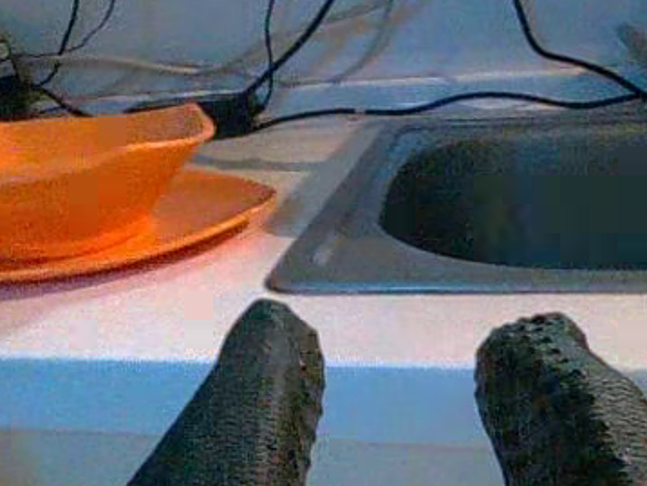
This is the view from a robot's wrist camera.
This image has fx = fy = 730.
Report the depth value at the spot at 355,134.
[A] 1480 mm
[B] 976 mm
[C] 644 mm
C
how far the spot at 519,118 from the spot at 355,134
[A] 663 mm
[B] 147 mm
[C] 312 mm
B
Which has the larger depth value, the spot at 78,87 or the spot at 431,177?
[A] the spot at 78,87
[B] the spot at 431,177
A
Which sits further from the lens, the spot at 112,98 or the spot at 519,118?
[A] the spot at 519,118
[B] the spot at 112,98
B
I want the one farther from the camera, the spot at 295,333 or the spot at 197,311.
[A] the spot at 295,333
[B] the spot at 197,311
B
